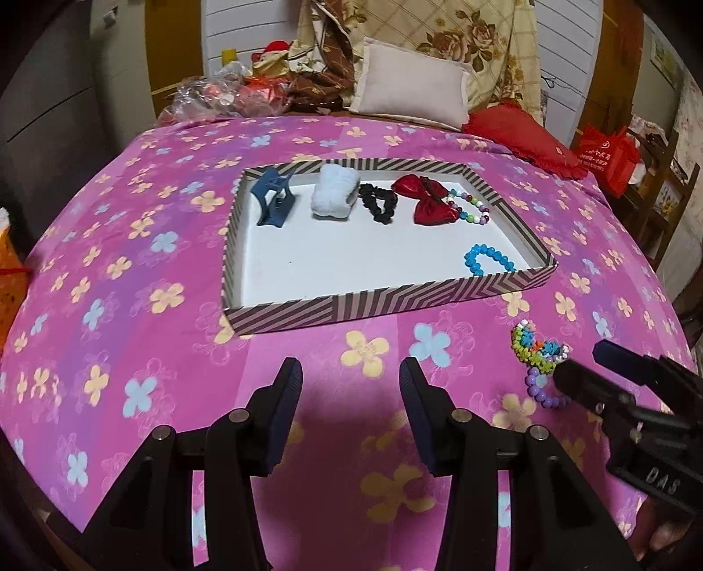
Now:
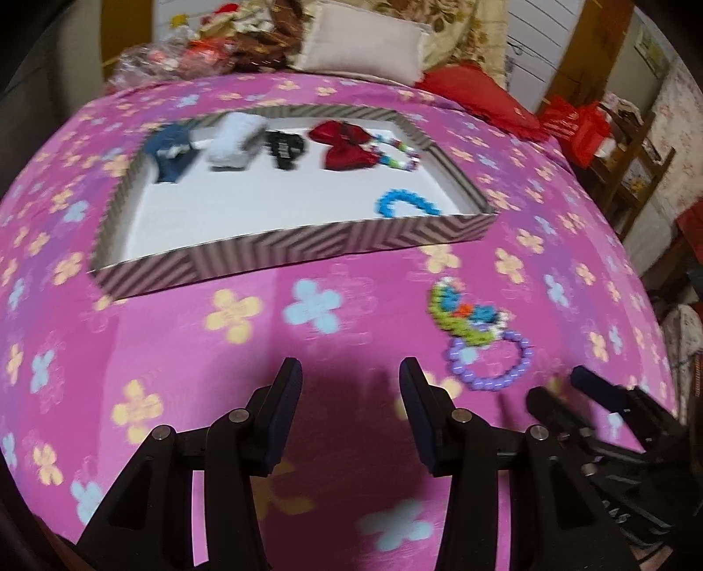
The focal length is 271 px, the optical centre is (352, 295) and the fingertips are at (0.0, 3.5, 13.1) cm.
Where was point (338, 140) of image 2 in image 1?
[423, 195]
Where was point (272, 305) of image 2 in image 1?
[397, 345]
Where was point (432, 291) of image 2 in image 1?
[515, 332]
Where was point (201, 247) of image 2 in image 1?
[344, 297]
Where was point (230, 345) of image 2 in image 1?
[366, 378]
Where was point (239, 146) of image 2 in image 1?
[345, 199]
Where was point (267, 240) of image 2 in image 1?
[394, 293]
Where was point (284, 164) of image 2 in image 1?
[383, 218]
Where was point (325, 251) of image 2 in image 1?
[437, 300]
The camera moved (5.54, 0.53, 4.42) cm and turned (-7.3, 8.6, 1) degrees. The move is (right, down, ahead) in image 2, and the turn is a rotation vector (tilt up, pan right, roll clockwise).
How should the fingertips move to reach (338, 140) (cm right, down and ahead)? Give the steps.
In image 1: (423, 195)
Lens distortion: too large to triangulate
Depth by eye ≈ 27.1 cm
Right of the camera ≈ -1.5 cm
Down from the camera ≈ -17.6 cm
Offset = (right, down, depth) − fingertips = (-1.5, -17.6, 27.1) − (0.0, 3.5, 13.1) = (-1.5, -21.1, 14.0) cm
Would closing now pinch that exact spot? no
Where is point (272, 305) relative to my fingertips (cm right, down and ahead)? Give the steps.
In image 1: (397, 345)
Lens distortion: small
Corrected for the turn = (397, 345) rotated by (7.3, -8.6, -1) degrees = (356, 309)
Disparity in x = 356 − 272 = 84 px
Pixels from centre = 356 − 352 = 4 px
Depth = (focal length × move right − pixels from centre × move ahead) / disparity = (271 × 5.54 − 4 × 4.42) / 84 = (1501.34 − 17.68) / 84 = 1483.66 / 84 = 17.7 cm
Right of the camera = (x − centre x) × depth / focal length = (272 − 352) × 17.7 / 271 = -5.2 cm
Down from the camera = (y − centre y) × depth / focal length = (305 − 295) × 17.7 / 271 = 0.7 cm
Offset = (right, down, depth) − fingertips = (-5.2, 0.7, 17.7) − (0.0, 3.5, 13.1) = (-5.2, -2.8, 4.6) cm
Would closing now pinch that exact spot? no
